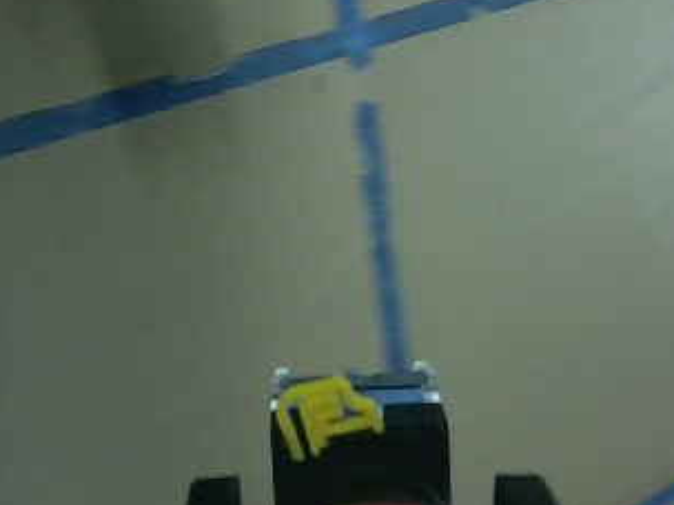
depth from camera for the point at (539, 293)
Spell it out. Answer: forty-five centimetres
Is the point at (289, 142) nearer than 20 centimetres to the camera or not? Write 1 for yes and 0 for no. Answer: 0
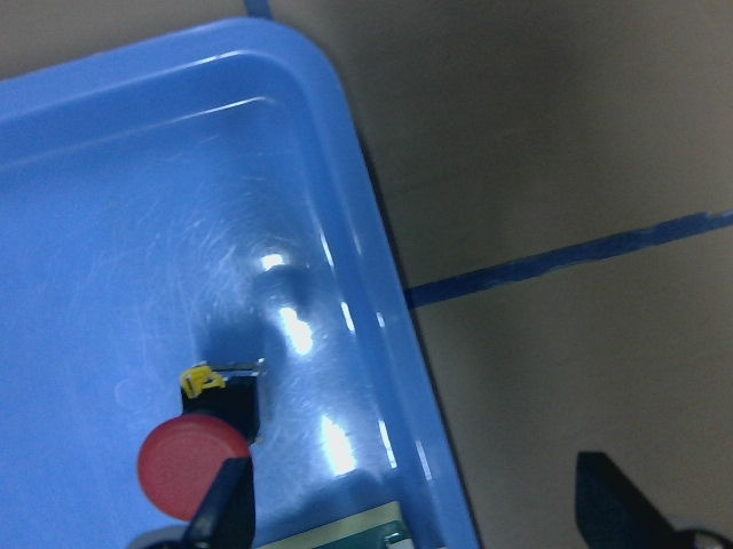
depth from camera for the point at (404, 347)
Spell it out. Answer: twenty-two centimetres
Is the point at (375, 37) nearer than 18 centimetres to the camera or not? Write 1 for yes and 0 for no. Answer: 0
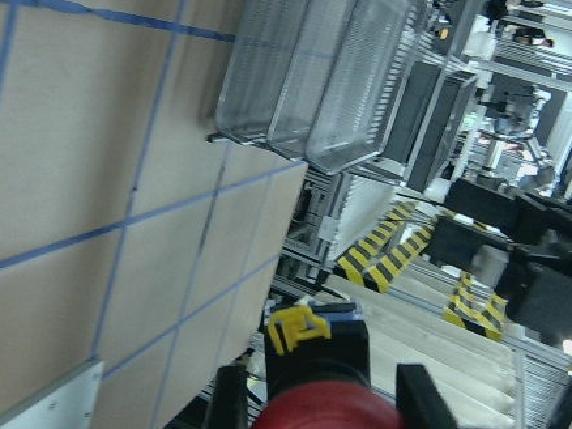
depth from camera for the point at (62, 355)
Spell it out. Answer: seventy-one centimetres
Is the point at (51, 264) nearer than 99 centimetres to the camera or not? Write 1 for yes and 0 for no. Answer: 1
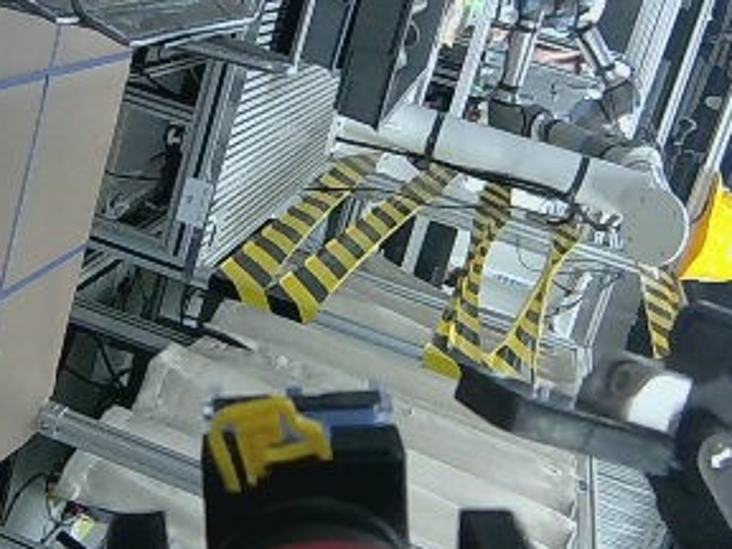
depth from camera for the point at (634, 420)
Spell it out. Answer: twenty-nine centimetres
Is the point at (240, 484) nearer than 40 centimetres to the camera or not? Write 1 for yes and 0 for no. Answer: 1
